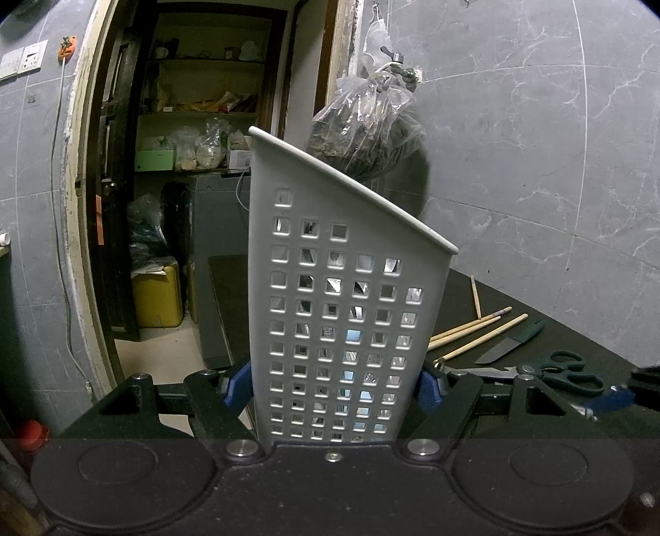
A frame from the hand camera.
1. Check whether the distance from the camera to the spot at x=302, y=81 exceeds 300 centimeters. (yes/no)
No
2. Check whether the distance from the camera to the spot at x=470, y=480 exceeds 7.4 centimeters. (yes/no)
No
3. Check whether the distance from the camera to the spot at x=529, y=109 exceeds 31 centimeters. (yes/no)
Yes
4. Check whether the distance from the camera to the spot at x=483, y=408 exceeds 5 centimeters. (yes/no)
Yes
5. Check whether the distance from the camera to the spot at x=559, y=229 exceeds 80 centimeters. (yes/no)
No
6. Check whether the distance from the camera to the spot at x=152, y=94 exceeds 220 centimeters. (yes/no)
No
